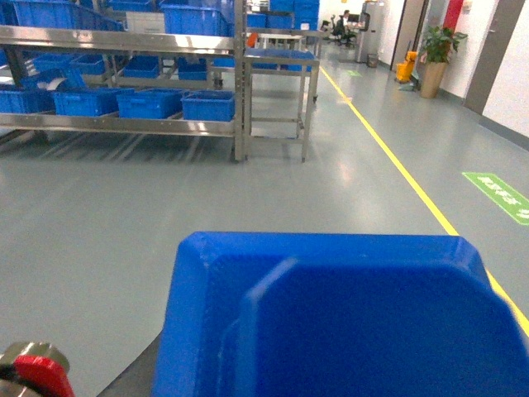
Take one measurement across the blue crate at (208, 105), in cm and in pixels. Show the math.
True span ≈ 35.7 cm
Edge pixels: (183, 105), (234, 105)
Apparent span = 234 - 183 = 51 px
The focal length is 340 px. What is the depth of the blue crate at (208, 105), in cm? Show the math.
Distance = focal length × true span / apparent span = 340 × 35.7 / 51 = 238.0 cm
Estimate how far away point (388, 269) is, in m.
0.056
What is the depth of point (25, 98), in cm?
227.2
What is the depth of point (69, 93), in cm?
232.5
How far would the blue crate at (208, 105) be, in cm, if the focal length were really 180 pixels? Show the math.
Distance = focal length × true span / apparent span = 180 × 35.7 / 51 = 126.0 cm
